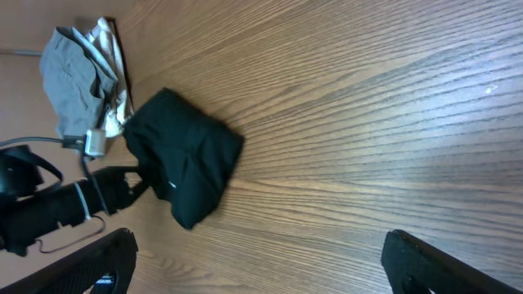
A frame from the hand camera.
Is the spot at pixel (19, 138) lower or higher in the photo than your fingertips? In the photo, the spot at pixel (19, 138) appears higher than the fingertips.
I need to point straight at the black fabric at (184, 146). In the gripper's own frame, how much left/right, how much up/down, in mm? Move the gripper 117mm to the left and 99mm down.
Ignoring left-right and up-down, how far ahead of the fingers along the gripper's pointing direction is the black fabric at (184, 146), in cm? 29.8cm more.
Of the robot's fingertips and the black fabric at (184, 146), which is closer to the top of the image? The black fabric at (184, 146) is nearer the top of the image than the robot's fingertips.
